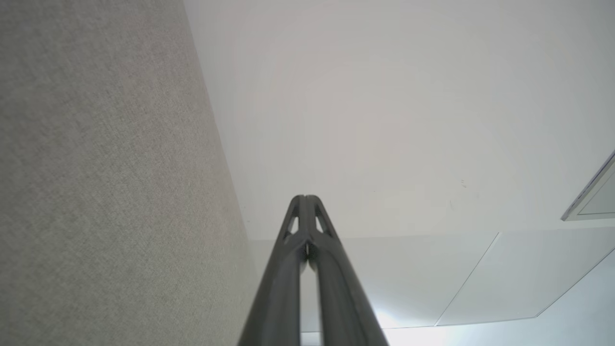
Does the spot at pixel [234, 308] lie farther from the camera than the spot at pixel [76, 65]? (Y/N)
Answer: Y.
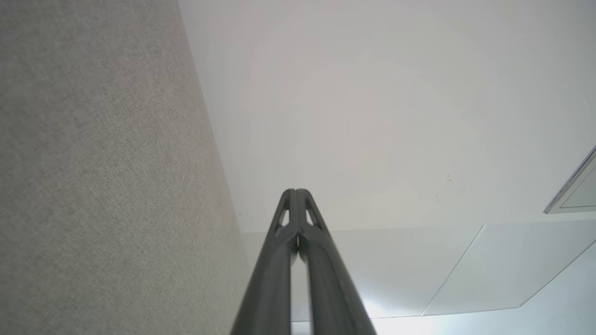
Does the spot at pixel [64, 306] lie farther from the camera than the spot at pixel [204, 316]? (Y/N)
Answer: N.
